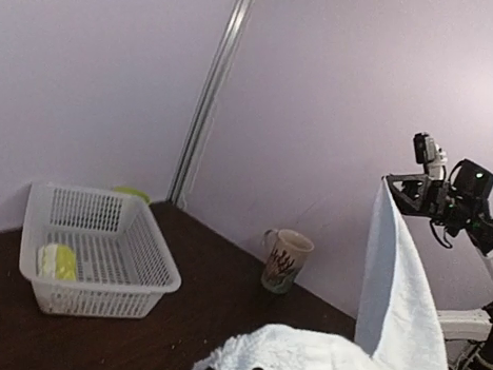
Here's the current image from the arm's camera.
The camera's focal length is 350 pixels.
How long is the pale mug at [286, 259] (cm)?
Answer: 15.6 cm
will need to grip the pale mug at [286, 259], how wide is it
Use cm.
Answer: 9.5 cm
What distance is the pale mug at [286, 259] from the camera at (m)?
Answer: 0.806 m
